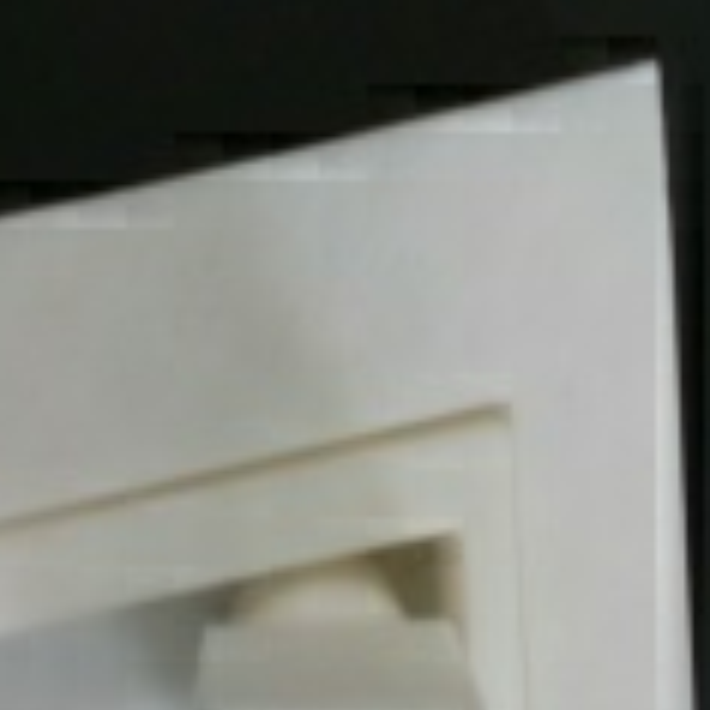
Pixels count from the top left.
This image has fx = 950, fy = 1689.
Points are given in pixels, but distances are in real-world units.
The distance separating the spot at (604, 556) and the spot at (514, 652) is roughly thirteen millimetres.
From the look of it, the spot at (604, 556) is one hundred eighteen millimetres from the camera.
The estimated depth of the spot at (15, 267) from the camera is one hundred ten millimetres.
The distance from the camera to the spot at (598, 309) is one hundred seventeen millimetres.
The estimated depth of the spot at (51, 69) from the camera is one hundred thirty-six millimetres.
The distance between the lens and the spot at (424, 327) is one hundred fifteen millimetres.
